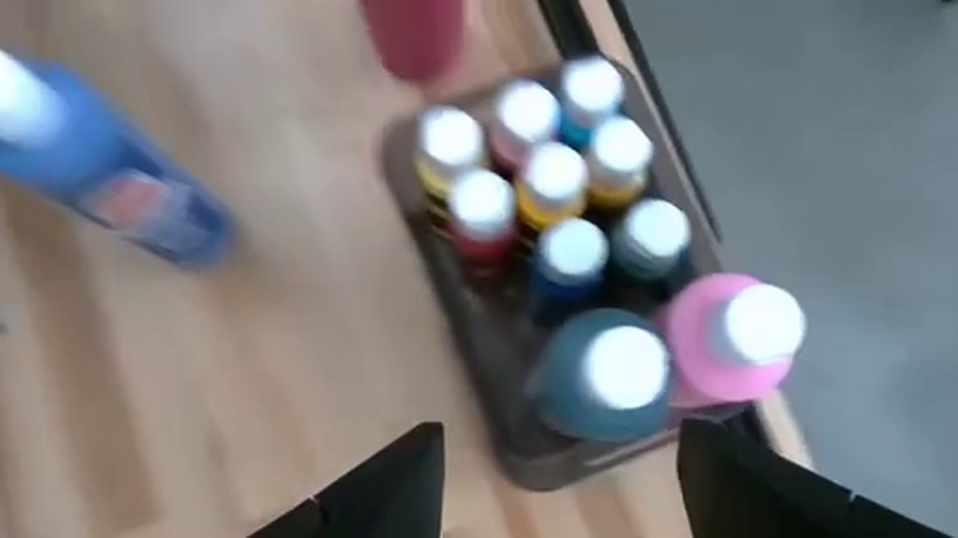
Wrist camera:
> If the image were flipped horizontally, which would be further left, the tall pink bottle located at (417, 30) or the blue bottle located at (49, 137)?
the tall pink bottle
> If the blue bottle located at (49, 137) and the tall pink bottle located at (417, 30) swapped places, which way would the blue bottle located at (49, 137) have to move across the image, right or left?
right
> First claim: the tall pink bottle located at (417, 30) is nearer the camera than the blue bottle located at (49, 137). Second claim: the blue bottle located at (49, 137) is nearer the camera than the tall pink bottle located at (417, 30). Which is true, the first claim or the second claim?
the second claim
